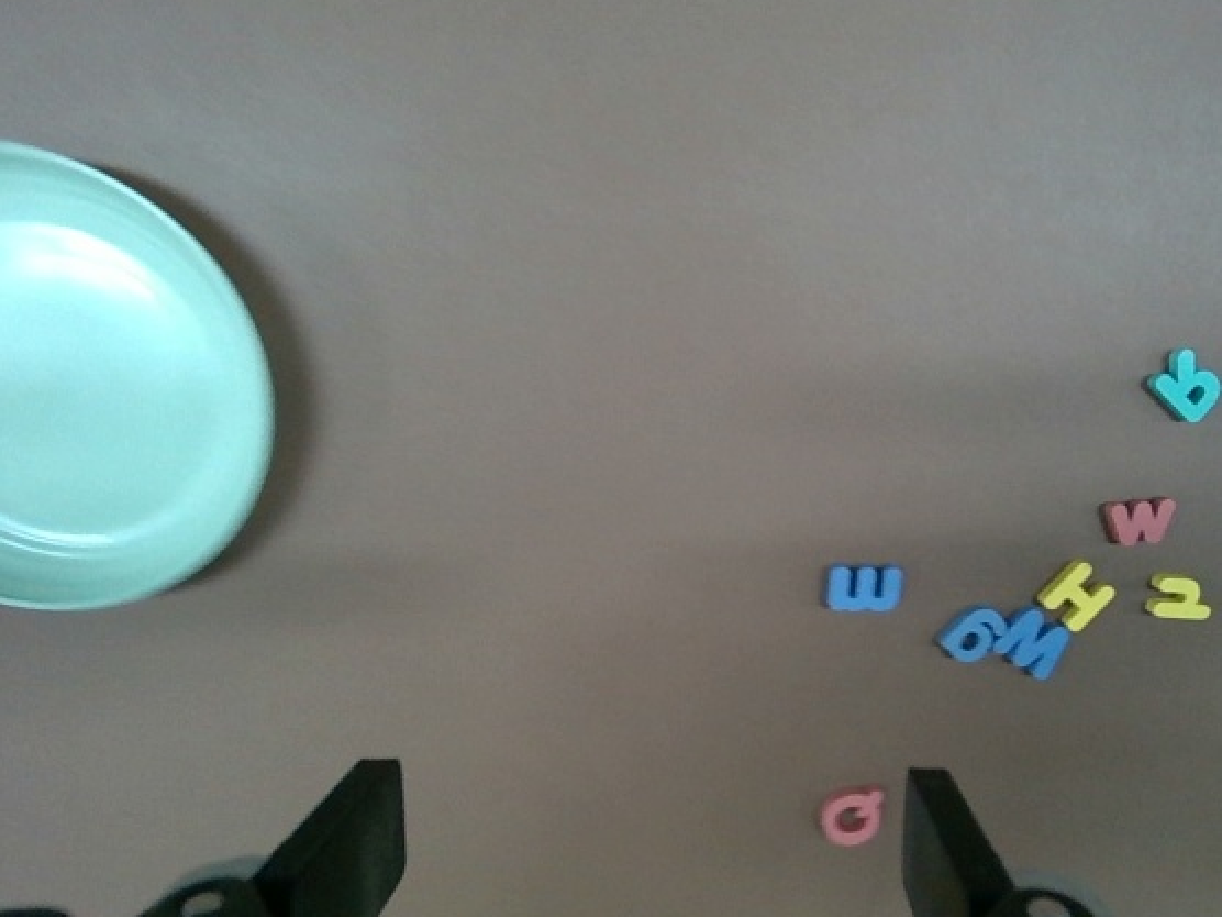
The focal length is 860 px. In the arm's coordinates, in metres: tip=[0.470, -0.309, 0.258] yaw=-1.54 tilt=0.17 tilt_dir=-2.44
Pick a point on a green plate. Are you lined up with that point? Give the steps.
Green plate: pixel (135, 368)
Going straight down, the gripper lands at: (633, 496)
Error right in the image ~ -0.222 m
Error up in the image ~ 0.072 m
Image right, in the arm's axes = (cos(yaw), sin(yaw)) = (cos(-1.54), sin(-1.54)) = (0.031, -1.000)
Image up, in the arm's axes = (-sin(yaw), cos(yaw)) = (1.000, 0.031)
Move = error right * image right + error up * image up = -0.222 * (0.031, -1.000) + 0.072 * (1.000, 0.031) = (0.065, 0.224) m
Goal = tip + move = (0.470, -0.309) + (0.065, 0.224) = (0.535, -0.085) m
Length of the move = sqrt(0.065**2 + 0.224**2) = 0.233 m
Lined up (within 0.02 m)? 0.233 >= 0.02, so no
